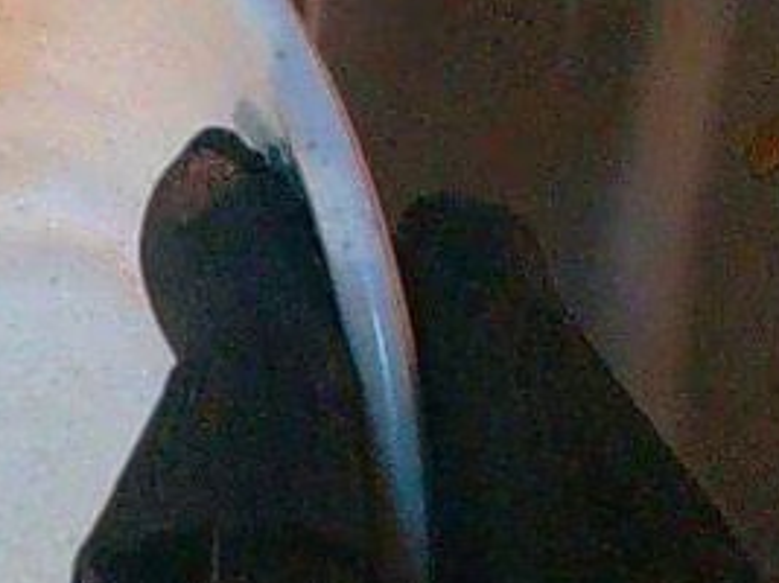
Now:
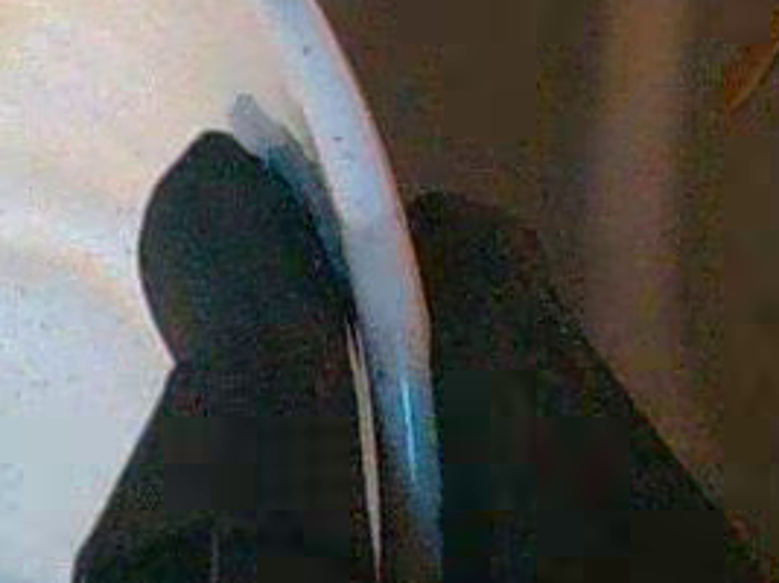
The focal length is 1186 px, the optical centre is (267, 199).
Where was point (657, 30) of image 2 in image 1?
[690, 89]
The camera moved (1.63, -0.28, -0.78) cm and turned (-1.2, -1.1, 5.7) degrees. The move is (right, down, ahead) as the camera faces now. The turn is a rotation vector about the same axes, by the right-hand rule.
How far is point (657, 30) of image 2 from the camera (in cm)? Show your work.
Match in image 1: (690, 89)
Lens distortion: small
Corrected for the turn = (690, 89) rotated by (1.2, 1.1, -5.7) degrees = (702, 20)
Parallax in x = 702 − 657 = 45 px
Pixels from centre = 702 − 267 = 435 px
Depth = (focal length × move right − pixels from centre × move ahead) / parallax = (1186 × 1.63 − 435 × (-0.78)) / 45 = (1933.18 − (-339.3)) / 45 = 2272.48 / 45 = 50.5 cm
